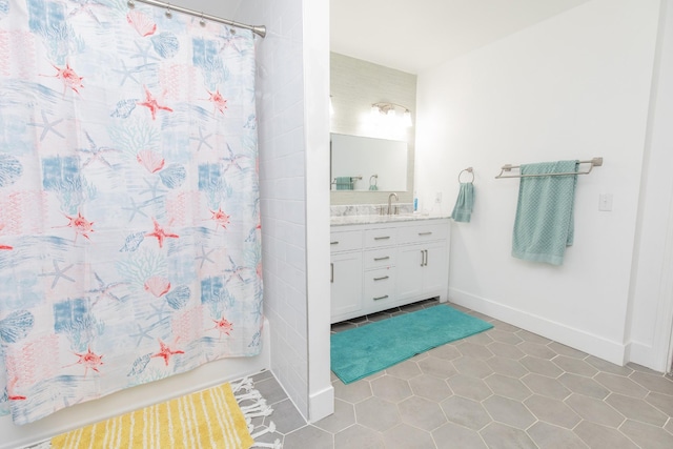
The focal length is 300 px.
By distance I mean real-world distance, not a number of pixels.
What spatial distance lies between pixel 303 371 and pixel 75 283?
1.11 metres

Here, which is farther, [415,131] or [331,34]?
[415,131]

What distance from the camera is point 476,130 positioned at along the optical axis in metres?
2.72

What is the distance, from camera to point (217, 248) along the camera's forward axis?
161 centimetres

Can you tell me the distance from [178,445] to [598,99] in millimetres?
3103

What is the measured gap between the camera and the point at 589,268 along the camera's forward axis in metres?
2.07

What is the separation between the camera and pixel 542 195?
222cm

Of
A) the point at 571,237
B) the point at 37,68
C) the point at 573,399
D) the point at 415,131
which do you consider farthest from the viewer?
the point at 415,131

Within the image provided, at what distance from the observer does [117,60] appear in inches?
51.8

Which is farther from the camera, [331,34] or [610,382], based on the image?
[331,34]

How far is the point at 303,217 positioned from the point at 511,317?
7.12ft

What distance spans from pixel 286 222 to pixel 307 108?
57 cm

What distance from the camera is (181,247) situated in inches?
59.5

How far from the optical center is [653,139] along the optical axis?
180cm

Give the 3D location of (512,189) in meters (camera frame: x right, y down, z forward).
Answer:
(1.47, -0.29, 2.49)

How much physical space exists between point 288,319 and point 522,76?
8.39ft

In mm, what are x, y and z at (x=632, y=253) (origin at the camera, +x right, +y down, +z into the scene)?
(1869, 186, 1875)

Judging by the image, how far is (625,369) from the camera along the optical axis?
188 centimetres

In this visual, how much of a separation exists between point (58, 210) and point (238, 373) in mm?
1240

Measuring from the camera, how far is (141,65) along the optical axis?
1.36m

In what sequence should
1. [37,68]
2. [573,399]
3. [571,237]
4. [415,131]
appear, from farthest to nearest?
[415,131] → [571,237] → [573,399] → [37,68]

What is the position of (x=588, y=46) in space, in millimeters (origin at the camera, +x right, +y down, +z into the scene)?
(1701, -1200, 2006)
